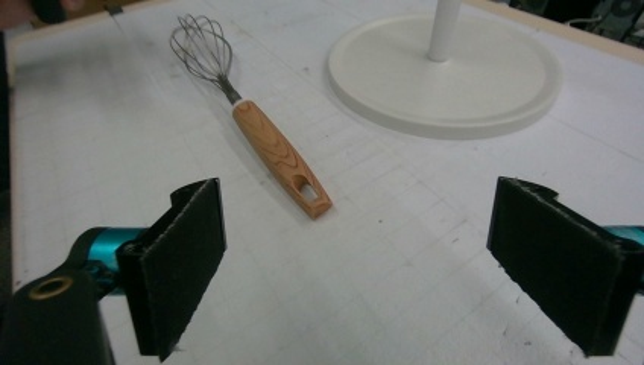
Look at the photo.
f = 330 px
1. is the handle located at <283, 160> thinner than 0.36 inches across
Nope.
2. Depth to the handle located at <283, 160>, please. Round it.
9 inches.
